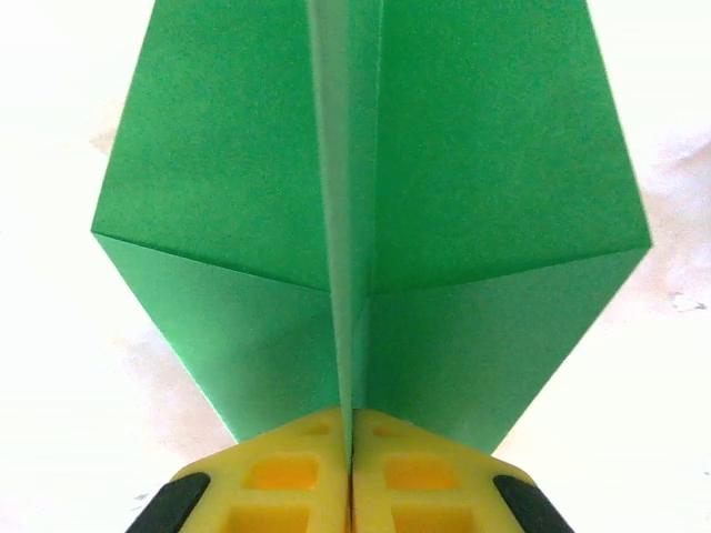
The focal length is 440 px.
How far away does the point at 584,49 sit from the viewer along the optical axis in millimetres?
76

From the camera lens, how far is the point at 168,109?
0.082 meters

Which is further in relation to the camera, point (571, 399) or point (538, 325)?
point (571, 399)

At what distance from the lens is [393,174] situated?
0.081 metres

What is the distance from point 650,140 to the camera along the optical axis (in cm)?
12.4

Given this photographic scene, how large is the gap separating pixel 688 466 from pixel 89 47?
0.224 m

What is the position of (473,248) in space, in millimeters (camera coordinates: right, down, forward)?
(23, -4, 79)

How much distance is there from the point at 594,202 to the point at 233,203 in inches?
2.54

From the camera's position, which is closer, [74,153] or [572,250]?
[572,250]

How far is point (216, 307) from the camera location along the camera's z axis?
0.283 ft

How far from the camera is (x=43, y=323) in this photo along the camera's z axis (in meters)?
0.112

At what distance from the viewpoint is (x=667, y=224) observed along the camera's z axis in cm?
13.1

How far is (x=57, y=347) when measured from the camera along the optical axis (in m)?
0.114

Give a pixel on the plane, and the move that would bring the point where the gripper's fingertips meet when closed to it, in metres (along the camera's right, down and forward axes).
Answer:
(489, 167), offset (0.024, -0.053, -0.016)

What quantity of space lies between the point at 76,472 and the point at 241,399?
65mm

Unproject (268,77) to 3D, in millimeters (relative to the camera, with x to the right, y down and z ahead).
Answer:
(-15, -36, 80)

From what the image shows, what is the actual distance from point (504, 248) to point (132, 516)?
0.130 metres

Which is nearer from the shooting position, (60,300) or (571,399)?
(60,300)
